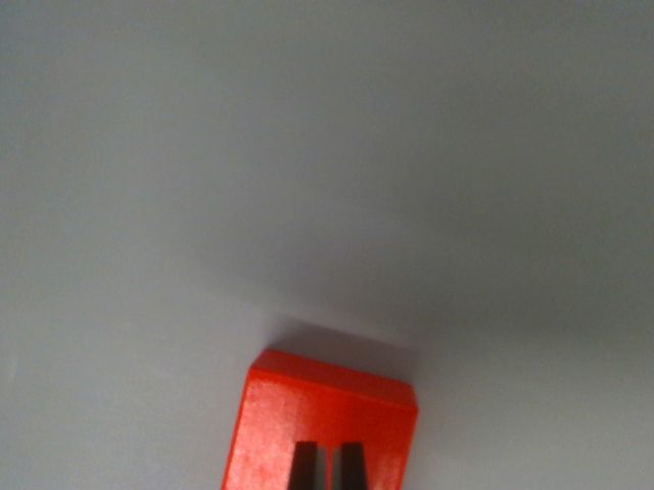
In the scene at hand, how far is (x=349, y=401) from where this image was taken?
15.9 centimetres

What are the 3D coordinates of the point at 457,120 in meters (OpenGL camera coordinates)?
(0.034, 0.036, -0.171)

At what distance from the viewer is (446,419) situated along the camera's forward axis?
0.584ft

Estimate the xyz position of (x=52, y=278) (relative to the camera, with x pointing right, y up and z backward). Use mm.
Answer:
(-81, -8, -183)

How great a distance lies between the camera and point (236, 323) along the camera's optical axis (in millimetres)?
180

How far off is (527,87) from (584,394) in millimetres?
86

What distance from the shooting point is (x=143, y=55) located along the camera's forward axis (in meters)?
0.176

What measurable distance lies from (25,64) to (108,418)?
0.104 m

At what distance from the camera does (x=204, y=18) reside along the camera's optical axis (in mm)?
174

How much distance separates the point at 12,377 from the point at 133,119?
0.084 m

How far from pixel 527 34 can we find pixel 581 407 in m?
0.103

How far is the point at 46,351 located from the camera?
0.185 metres

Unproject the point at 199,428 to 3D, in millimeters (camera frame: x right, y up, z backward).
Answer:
(-38, -52, -183)

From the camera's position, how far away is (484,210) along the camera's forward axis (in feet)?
0.566

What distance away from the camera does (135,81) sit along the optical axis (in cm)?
17.7

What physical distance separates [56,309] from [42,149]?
0.152 ft

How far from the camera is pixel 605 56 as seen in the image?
0.549 ft
